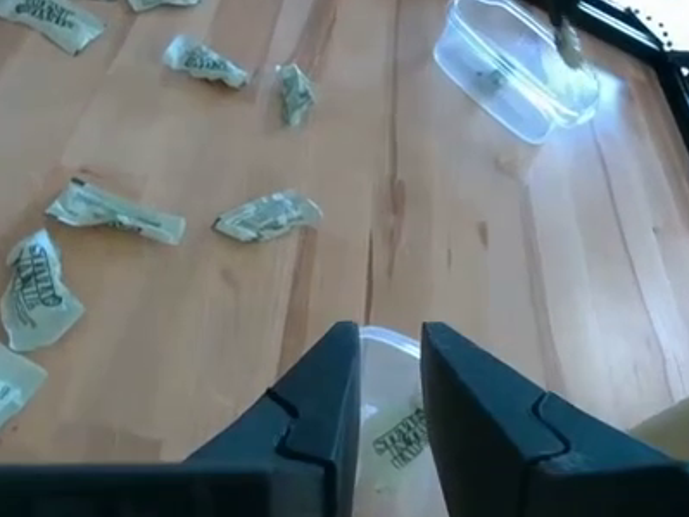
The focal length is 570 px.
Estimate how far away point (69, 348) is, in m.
0.241
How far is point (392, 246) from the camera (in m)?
0.350
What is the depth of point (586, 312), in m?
0.391
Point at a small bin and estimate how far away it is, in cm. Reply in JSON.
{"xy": [496, 54], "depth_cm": 45.6}
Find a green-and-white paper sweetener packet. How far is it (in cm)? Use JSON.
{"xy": [85, 206], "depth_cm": 27.2}
